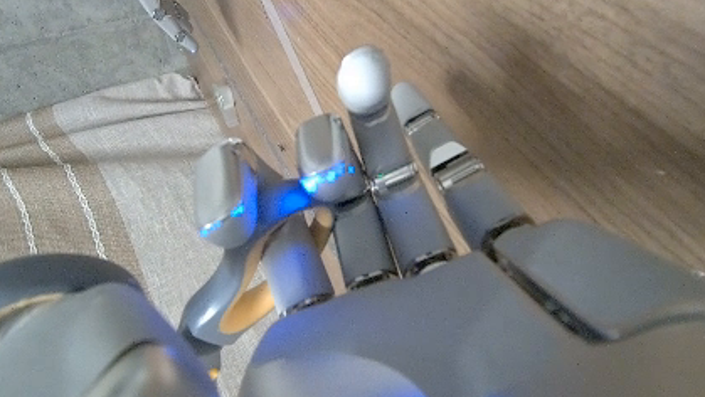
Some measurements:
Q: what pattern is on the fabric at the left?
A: beige and brown bands with thin white stripes
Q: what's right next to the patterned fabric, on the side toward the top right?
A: the wood-grain surface
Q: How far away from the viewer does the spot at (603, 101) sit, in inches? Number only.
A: 5.6
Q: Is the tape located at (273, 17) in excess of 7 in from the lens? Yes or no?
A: yes
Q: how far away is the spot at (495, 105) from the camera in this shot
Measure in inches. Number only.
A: 7.1
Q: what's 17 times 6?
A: 102
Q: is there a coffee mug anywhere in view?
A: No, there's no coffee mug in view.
